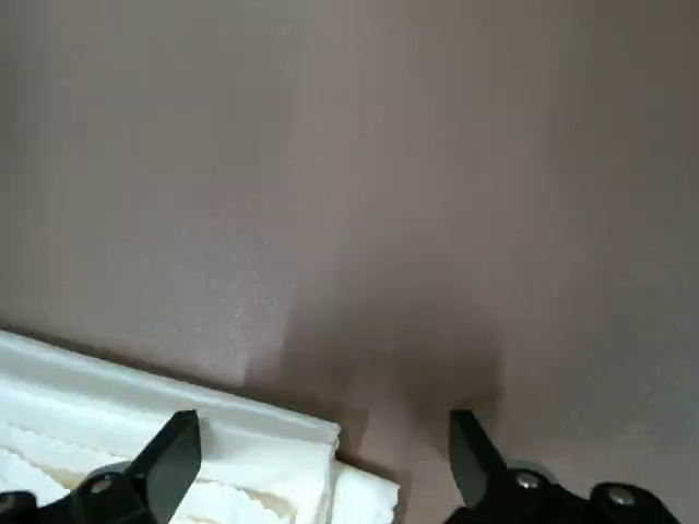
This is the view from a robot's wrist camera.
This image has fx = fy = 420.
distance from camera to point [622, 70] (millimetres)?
It's 124 mm away.
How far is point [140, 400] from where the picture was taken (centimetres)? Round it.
Approximately 16 cm.
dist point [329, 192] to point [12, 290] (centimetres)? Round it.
Roughly 15 cm.
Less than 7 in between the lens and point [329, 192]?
Yes.
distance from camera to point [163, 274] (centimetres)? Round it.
17 cm or so.
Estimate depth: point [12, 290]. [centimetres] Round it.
18 cm, roughly.
